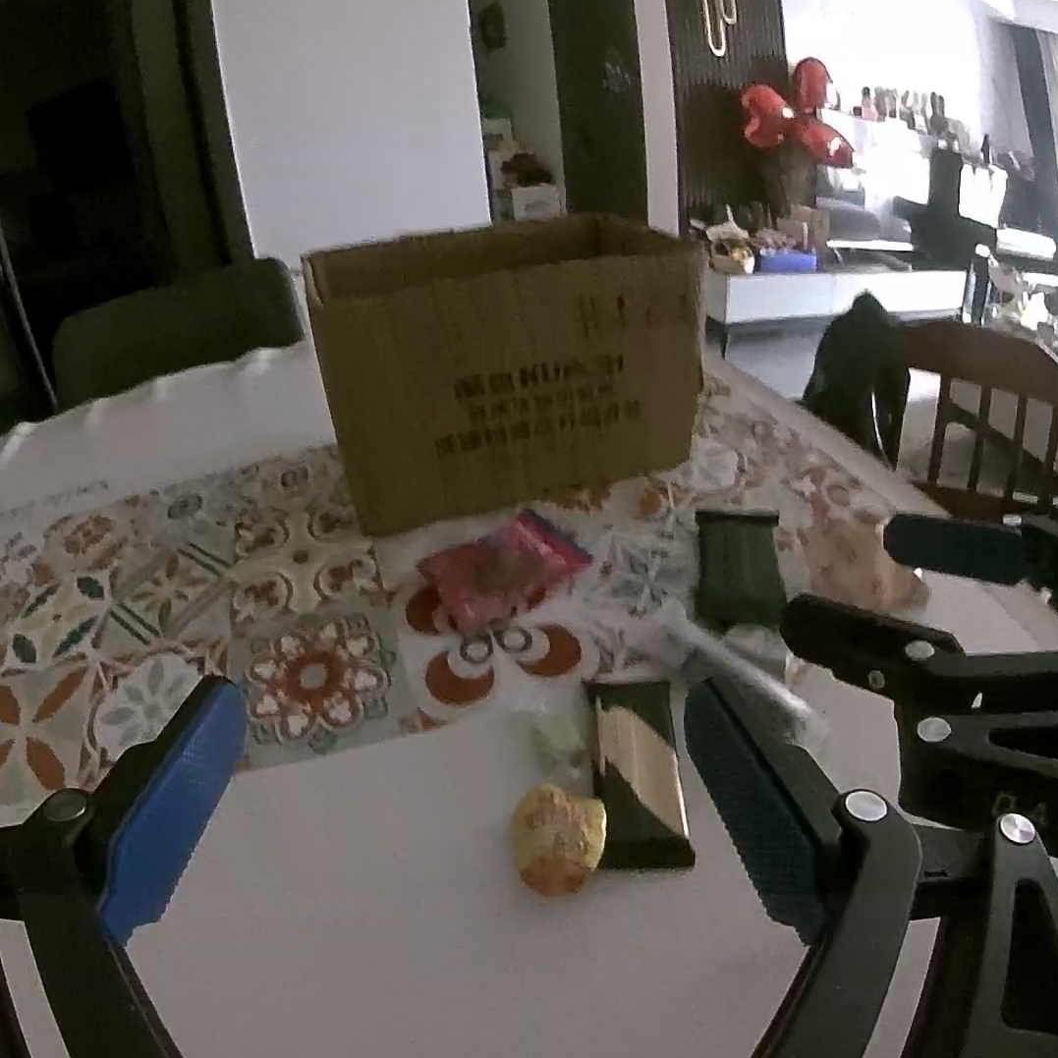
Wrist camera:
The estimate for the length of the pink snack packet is 78 mm.
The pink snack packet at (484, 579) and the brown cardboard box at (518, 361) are 118 mm apart.
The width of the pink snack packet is 43 mm.
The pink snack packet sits 308 mm from the camera.
